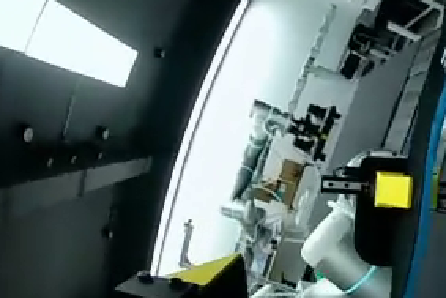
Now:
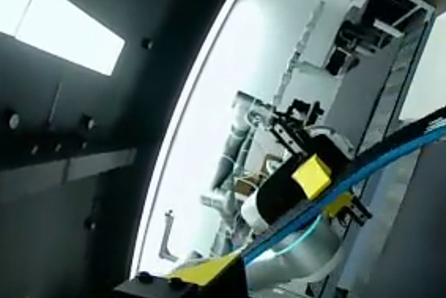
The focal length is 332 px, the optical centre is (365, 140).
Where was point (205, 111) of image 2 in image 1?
[221, 118]
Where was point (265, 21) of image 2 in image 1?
[278, 27]
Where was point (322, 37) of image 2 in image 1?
[335, 41]
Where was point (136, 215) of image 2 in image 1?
[153, 225]
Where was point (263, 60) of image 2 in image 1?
[278, 67]
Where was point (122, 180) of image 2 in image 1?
[138, 190]
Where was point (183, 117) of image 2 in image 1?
[198, 125]
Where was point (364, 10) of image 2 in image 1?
[377, 12]
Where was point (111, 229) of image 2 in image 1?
[128, 238]
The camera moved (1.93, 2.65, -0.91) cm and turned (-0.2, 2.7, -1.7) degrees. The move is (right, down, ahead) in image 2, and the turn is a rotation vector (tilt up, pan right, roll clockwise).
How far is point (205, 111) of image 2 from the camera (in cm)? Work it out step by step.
Same point in image 1: (221, 118)
Lens distortion: too large to triangulate
Depth: about 442.3 cm
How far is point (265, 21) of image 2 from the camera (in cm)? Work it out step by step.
Same point in image 1: (278, 27)
Lens distortion: too large to triangulate
Depth: about 459.2 cm
